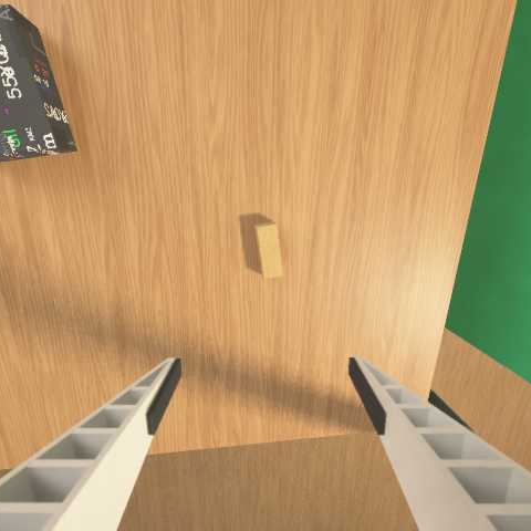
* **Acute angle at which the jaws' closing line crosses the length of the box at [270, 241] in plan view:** 83 deg
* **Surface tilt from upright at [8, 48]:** 90 deg
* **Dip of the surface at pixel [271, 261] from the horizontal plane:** 0 deg
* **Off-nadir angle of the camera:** 19 deg
